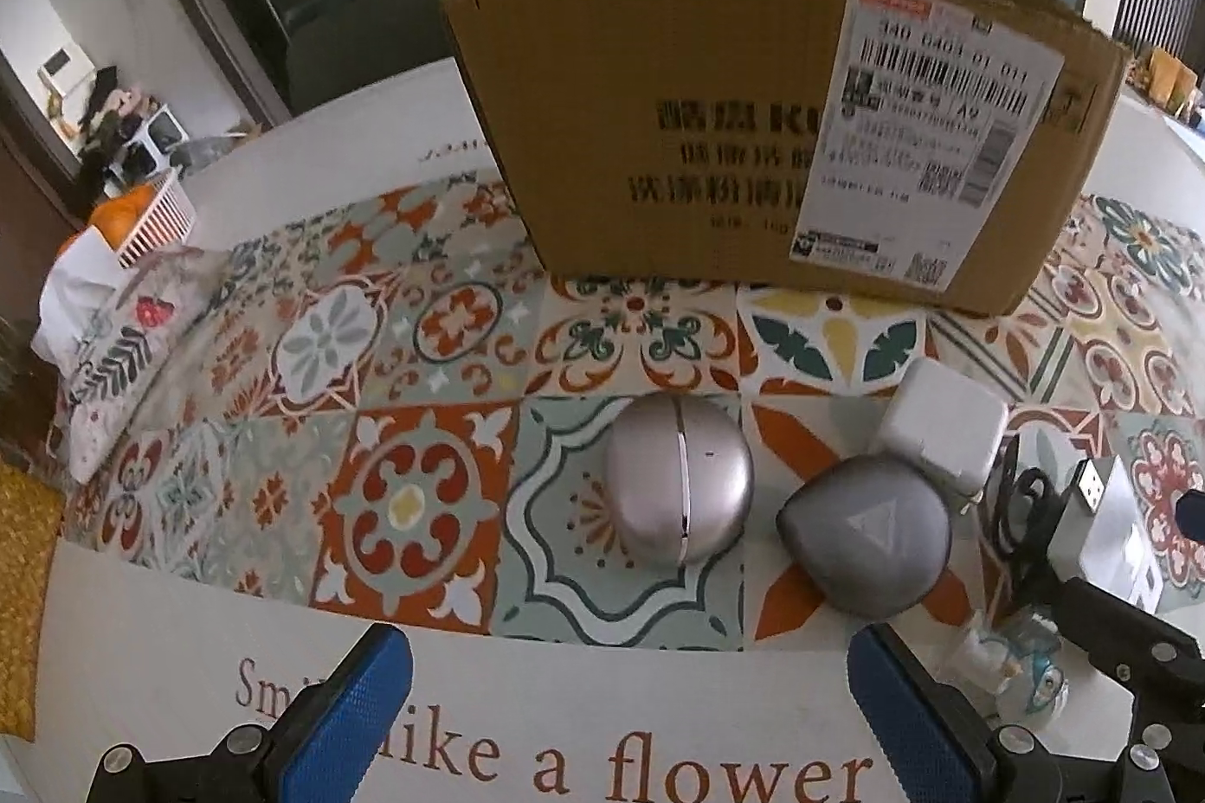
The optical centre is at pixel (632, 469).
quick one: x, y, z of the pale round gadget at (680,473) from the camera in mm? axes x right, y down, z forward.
(17, -2, 174)
